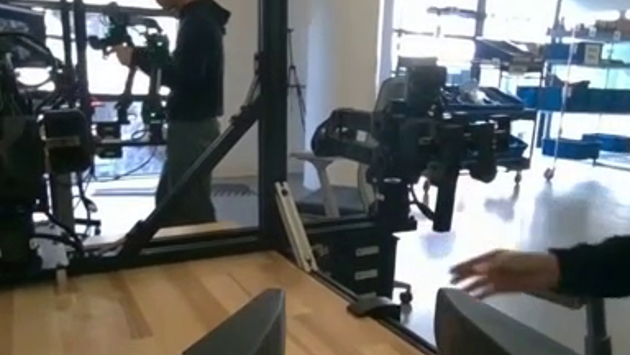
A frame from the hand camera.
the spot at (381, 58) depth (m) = 4.847
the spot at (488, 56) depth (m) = 5.146
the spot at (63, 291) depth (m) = 0.646
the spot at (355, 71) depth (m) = 4.893
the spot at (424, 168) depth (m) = 0.912
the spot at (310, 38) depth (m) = 4.994
